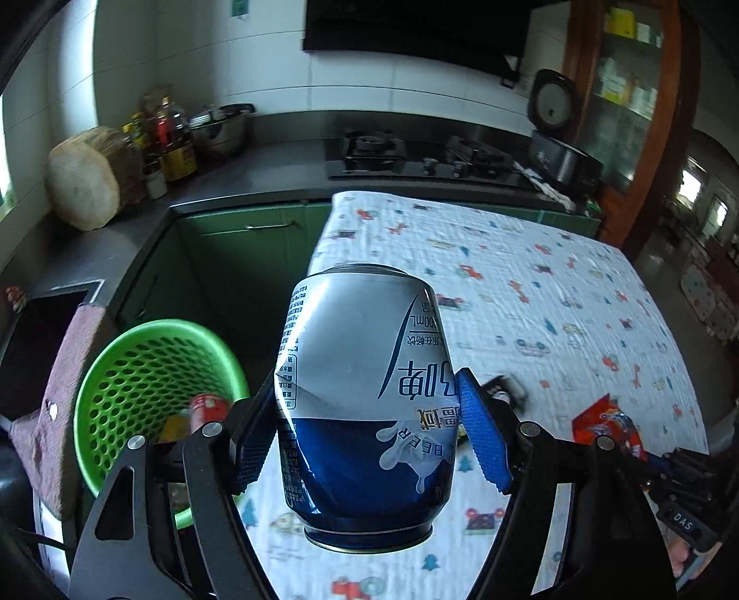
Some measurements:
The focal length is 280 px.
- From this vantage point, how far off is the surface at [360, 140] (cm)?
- It's about 82.4 cm away.
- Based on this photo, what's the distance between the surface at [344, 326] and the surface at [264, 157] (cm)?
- I get 95.7 cm.
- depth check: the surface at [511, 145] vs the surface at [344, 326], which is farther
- The surface at [511, 145].
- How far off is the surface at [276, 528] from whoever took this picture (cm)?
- Looks like 18.2 cm.
